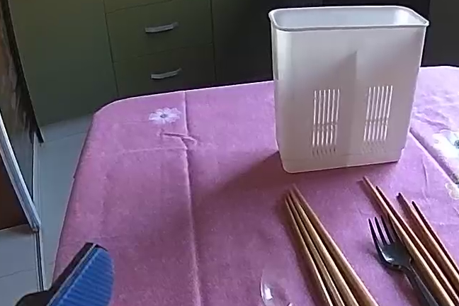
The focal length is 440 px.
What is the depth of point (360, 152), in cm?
44.6
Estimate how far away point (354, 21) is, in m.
0.423
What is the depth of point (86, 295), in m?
0.096
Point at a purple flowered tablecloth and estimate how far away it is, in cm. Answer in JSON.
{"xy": [183, 229], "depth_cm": 37.5}
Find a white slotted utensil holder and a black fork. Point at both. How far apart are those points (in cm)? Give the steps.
White slotted utensil holder: pixel (348, 87), depth ≈ 40.2 cm
Black fork: pixel (415, 289), depth ≈ 31.6 cm
Offset across the image ≈ 17.0 cm
Depth offset = 40.2 - 31.6 = 8.6 cm
Straight-line distance = sqrt(offset across the image^2 + depth offset^2) = sqrt(17.0^2 + 8.6^2) = 19.1 cm
